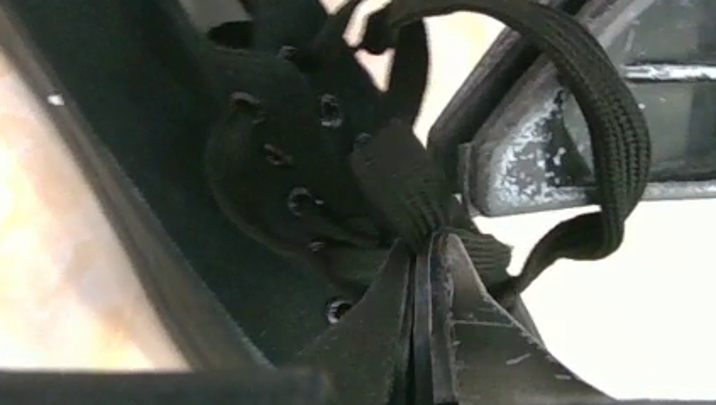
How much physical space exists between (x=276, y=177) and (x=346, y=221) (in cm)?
2.2

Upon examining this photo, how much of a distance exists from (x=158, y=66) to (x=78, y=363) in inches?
3.23

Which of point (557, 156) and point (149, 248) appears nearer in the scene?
point (557, 156)

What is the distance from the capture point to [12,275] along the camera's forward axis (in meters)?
0.195

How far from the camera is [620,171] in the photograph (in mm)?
122

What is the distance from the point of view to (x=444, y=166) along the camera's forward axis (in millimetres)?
138

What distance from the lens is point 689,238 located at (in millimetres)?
348

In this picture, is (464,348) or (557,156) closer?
(464,348)

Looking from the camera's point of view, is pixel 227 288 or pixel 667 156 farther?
pixel 227 288

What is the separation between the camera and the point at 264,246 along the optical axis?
7.40 inches

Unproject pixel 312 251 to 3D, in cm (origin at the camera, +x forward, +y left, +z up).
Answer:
(19.0, 1.1, -1.2)

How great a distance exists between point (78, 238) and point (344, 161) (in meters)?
0.077

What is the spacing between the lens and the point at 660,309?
1.079 ft

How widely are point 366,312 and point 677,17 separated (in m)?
0.082

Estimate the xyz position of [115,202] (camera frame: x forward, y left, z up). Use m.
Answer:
(0.196, 0.062, 0.000)

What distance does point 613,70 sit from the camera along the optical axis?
0.382ft

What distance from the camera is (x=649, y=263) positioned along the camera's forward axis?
328 mm
